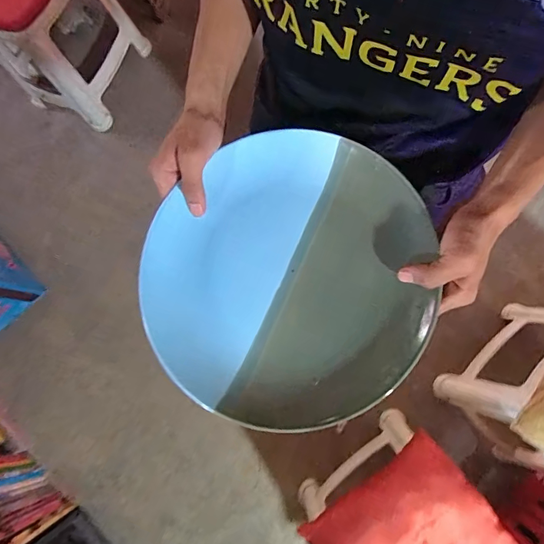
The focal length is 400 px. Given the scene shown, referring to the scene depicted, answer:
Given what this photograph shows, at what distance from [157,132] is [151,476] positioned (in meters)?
1.225

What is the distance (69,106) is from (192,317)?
4.548 feet

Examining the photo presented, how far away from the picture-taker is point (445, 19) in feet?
0.829

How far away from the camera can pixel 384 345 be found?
34.4cm

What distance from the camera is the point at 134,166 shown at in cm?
151.5

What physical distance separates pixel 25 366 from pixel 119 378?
0.283 metres

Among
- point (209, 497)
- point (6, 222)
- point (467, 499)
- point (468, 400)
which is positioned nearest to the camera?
point (467, 499)

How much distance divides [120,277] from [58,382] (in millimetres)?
389

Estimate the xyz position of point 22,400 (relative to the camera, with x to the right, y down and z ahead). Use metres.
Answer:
(-0.758, 0.391, 1.266)

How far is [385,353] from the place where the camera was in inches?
13.41

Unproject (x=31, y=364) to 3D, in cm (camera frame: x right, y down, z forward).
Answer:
(-75.6, 28.9, 130.6)

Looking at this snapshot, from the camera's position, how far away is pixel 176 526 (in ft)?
4.027

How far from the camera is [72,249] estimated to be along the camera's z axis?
1.416 meters

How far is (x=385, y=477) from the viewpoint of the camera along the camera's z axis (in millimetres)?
823

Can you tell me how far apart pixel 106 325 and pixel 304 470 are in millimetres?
807

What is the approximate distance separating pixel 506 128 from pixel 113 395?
1318 mm

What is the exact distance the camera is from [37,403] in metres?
1.275

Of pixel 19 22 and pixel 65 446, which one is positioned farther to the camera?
pixel 65 446

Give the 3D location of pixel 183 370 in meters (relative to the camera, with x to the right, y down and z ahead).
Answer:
(-0.080, 0.089, 0.371)

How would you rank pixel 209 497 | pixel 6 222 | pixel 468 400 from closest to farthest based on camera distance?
pixel 468 400 < pixel 209 497 < pixel 6 222

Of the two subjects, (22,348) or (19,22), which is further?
(22,348)

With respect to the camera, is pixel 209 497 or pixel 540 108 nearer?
pixel 540 108

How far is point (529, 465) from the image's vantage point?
112.2 centimetres
